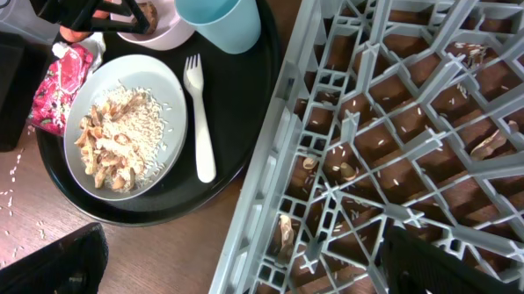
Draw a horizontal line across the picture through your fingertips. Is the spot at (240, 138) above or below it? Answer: In the picture, the spot at (240, 138) is above the fingertips.
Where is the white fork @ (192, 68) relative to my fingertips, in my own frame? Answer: 59 millimetres left, 1 millimetre up and 277 millimetres forward.
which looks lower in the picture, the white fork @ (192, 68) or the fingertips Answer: The fingertips are lower in the picture.
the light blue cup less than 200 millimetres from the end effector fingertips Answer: No.
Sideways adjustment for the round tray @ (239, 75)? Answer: 3 millimetres left.
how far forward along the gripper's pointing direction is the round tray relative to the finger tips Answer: 264 millimetres.
